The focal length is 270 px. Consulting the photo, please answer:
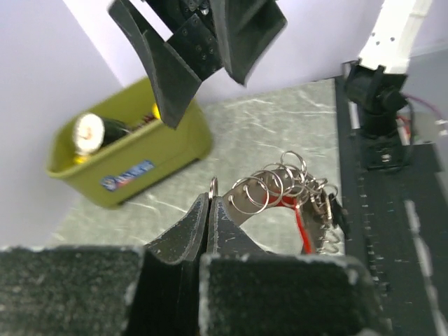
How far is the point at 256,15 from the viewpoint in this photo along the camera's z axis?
197mm

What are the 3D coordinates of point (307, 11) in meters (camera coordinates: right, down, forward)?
(0.209, -0.392, 0.669)

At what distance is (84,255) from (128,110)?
2.700 feet

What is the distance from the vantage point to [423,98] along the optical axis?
561mm

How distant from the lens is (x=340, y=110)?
25.00 inches

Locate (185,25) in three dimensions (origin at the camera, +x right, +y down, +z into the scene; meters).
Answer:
(-0.032, -0.124, 0.234)

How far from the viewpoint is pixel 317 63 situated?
76.3cm

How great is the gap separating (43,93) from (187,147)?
426mm

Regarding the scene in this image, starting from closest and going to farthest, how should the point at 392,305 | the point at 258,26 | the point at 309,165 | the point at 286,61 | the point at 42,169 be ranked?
1. the point at 258,26
2. the point at 392,305
3. the point at 309,165
4. the point at 42,169
5. the point at 286,61

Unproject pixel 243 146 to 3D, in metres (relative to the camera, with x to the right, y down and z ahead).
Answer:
(0.051, -0.059, 0.676)

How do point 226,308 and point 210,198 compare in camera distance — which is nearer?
point 226,308

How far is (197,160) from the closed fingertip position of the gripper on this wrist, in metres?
0.561

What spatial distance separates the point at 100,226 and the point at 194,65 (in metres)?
0.548

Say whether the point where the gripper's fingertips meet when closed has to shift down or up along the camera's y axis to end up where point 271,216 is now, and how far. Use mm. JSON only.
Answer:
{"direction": "down", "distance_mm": 70}

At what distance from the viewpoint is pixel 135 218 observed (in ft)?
2.106

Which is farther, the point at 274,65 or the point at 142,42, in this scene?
the point at 274,65

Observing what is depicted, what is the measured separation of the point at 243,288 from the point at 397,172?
534 millimetres

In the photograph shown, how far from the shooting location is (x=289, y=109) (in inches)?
27.83

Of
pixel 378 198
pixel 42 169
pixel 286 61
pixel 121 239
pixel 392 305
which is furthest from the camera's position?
pixel 286 61

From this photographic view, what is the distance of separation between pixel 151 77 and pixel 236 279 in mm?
217

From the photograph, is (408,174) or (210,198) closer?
(210,198)

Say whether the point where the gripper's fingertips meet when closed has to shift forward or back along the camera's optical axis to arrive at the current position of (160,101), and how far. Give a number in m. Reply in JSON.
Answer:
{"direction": "forward", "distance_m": 0.066}

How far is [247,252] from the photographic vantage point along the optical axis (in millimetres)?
77

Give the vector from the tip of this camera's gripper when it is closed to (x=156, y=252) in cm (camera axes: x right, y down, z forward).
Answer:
(-1.3, 0.5, -7.4)

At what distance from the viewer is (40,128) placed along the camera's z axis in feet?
2.326

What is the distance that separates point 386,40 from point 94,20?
2.558 feet

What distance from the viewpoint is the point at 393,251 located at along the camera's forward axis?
0.393 m
